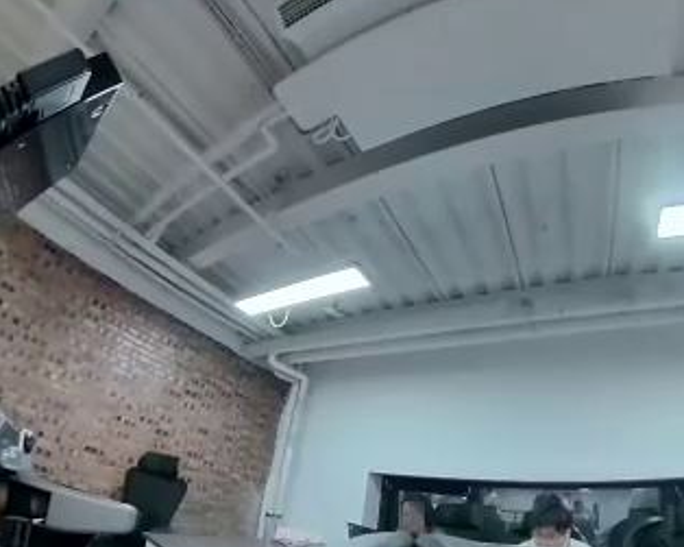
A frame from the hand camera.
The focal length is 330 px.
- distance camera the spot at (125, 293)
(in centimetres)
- 254.8 cm
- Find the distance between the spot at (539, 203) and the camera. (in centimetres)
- 182.7 cm
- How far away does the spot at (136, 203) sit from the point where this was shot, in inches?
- 96.1 in
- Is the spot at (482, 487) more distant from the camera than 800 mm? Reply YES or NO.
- YES
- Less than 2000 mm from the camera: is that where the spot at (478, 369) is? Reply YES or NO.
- NO
